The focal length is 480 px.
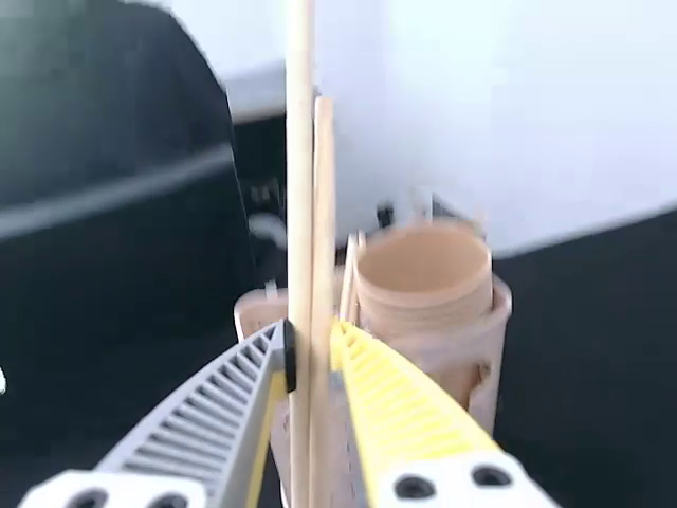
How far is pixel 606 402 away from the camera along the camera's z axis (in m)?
0.403

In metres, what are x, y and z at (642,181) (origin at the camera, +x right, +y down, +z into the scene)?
(0.547, -0.115, 0.836)

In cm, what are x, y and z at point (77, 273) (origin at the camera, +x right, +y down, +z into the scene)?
(-24.3, 2.5, 47.2)

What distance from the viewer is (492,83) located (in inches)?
44.46

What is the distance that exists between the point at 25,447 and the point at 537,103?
3.400 feet

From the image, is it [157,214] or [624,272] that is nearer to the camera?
[157,214]

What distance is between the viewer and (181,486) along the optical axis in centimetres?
7.0

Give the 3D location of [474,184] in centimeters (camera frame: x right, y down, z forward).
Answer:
(40.5, -17.4, 132.3)

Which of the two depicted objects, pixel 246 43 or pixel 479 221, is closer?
pixel 479 221

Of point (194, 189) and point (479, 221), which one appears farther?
point (479, 221)

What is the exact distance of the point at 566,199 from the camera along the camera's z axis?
3.313 feet

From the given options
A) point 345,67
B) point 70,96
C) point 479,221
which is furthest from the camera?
point 345,67

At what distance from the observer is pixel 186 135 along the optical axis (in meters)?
0.591

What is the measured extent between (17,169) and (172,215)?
0.197 m

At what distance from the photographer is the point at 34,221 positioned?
439 mm

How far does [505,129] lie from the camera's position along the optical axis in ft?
3.722

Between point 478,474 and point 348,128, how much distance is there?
1.760 metres

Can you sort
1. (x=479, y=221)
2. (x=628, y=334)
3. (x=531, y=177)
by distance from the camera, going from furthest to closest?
(x=479, y=221) → (x=531, y=177) → (x=628, y=334)

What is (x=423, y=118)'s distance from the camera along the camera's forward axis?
1.485 meters

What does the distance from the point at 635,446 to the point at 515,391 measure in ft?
0.307

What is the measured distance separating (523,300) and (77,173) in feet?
1.691

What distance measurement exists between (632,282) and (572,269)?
61 millimetres

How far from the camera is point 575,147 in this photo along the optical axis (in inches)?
37.39
